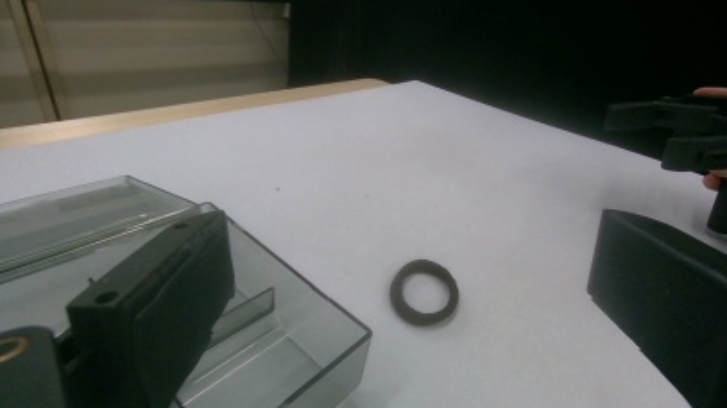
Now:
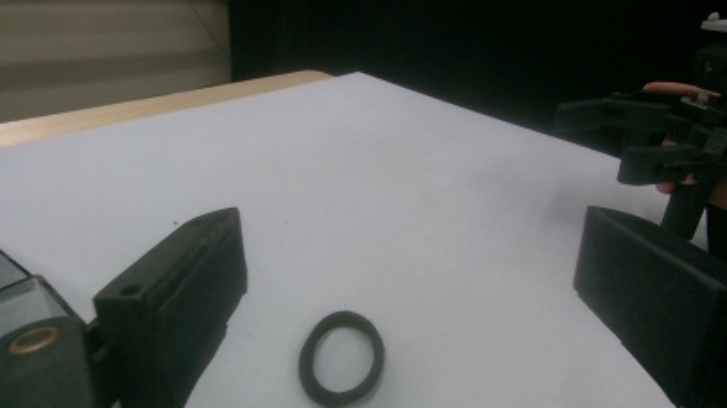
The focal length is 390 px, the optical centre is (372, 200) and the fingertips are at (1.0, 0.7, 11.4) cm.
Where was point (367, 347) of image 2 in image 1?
[444, 288]
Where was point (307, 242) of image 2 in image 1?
[386, 209]
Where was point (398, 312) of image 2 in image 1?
[468, 266]
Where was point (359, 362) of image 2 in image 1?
[438, 296]
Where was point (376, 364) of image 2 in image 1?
[453, 299]
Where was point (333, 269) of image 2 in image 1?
[411, 230]
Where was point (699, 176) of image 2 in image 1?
out of view
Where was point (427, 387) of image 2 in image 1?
[495, 321]
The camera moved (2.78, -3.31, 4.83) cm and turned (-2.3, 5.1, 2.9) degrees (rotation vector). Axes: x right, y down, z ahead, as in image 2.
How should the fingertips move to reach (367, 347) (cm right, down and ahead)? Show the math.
Match in image 1: (444, 288)
Lens distortion: small
With the camera's turn undone = (444, 288) rotated by (2.3, -5.1, -2.9) degrees = (412, 268)
Disparity in y = 268 - 347 = -79 px
Pixels from centre = 268 - 200 = 68 px
Depth = (focal length * move down - pixels from centre * move ahead) / disparity = (390 * (-3.31) - 68 * 4.83) / (-79) = (-1290.9 - 328.44) / (-79) = -1619.34 / (-79) = 20.5 cm
Right of the camera = (x - centre x) * depth / focal length = (367 - 372) * 20.5 / 390 = -0.3 cm
Down from the camera = (y - centre y) * depth / focal length = (347 - 200) * 20.5 / 390 = 7.7 cm
Offset = (right, down, depth) - fingertips = (-0.3, 7.7, 20.5) - (1.0, 0.7, 11.4) = (-1.3, 7.0, 9.1) cm
Would the fingertips close on that exact spot? no
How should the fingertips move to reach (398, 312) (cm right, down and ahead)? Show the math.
Match in image 1: (468, 266)
Lens distortion: small
With the camera's turn undone = (468, 266) rotated by (2.3, -5.1, -2.9) degrees = (434, 245)
Disparity in y = 245 - 312 = -67 px
Pixels from centre = 245 - 200 = 45 px
Depth = (focal length * move down - pixels from centre * move ahead) / disparity = (390 * (-3.31) - 45 * 4.83) / (-67) = (-1290.9 - 217.35) / (-67) = -1508.25 / (-67) = 22.5 cm
Right of the camera = (x - centre x) * depth / focal length = (398 - 372) * 22.5 / 390 = 1.5 cm
Down from the camera = (y - centre y) * depth / focal length = (312 - 200) * 22.5 / 390 = 6.5 cm
Offset = (right, down, depth) - fingertips = (1.5, 6.5, 22.5) - (1.0, 0.7, 11.4) = (0.5, 5.8, 11.1) cm
Would the fingertips close on that exact spot? no
